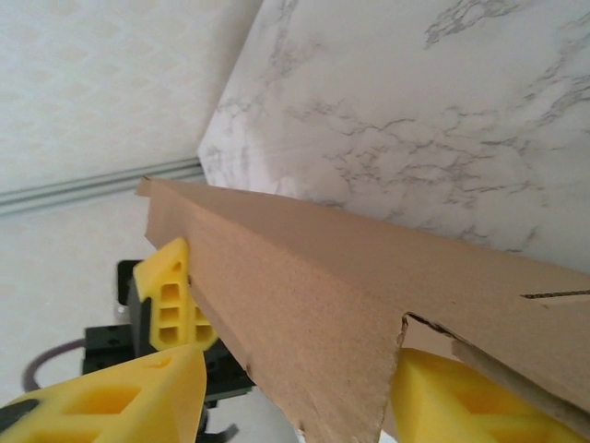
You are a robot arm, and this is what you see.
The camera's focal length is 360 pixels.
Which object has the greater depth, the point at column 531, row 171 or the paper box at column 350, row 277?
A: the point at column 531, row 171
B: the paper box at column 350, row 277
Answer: A
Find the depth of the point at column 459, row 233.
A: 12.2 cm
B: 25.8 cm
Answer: B
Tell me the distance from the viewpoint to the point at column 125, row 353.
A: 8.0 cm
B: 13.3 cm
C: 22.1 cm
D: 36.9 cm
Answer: C
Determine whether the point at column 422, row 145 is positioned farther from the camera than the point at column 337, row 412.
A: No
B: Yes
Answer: B
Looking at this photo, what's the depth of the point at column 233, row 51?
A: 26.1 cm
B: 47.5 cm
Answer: B
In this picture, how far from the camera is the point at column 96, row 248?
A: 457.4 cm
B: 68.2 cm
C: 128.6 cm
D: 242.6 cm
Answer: B
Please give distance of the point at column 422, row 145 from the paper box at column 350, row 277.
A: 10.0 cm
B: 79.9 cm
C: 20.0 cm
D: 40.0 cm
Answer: C
